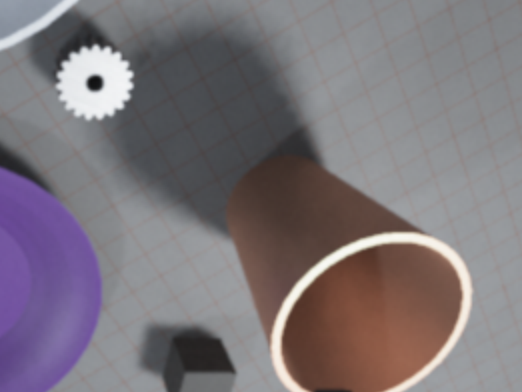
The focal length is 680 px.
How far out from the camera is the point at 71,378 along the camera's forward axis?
0.377 meters

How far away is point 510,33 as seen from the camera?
1.211 ft

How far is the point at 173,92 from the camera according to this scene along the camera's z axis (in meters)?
0.319

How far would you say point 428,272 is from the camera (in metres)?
0.314

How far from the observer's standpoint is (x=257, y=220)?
31.6 centimetres

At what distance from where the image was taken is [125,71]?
0.935ft

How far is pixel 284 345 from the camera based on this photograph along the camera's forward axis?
0.312 m

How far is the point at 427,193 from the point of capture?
15.76 inches
